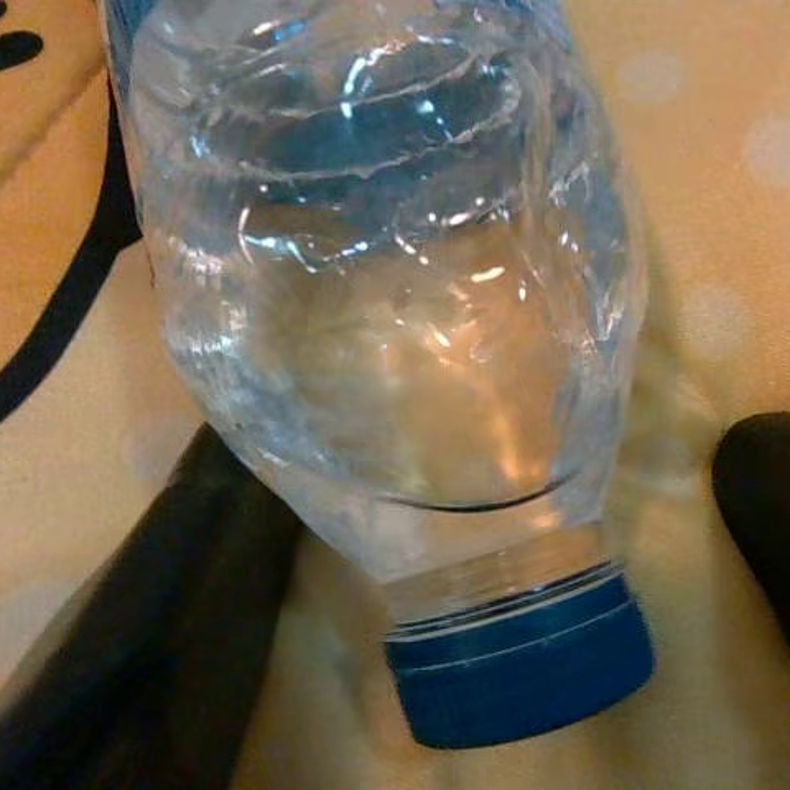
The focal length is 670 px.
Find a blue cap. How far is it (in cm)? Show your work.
Pixel: (504, 678)
Edges: (403, 701), (647, 633)
Size in pixels = √((647 - 403)² + (701 - 633)²) = 253 px
True size ≈ 2.8 cm
Depth = focal length · true size / size in pixels = 670 · 2.8 / 253 = 7.4 cm
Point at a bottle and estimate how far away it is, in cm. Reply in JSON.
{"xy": [394, 247], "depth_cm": 7.9}
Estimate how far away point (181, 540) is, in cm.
6.7
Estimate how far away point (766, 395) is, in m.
0.10
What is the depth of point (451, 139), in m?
0.08
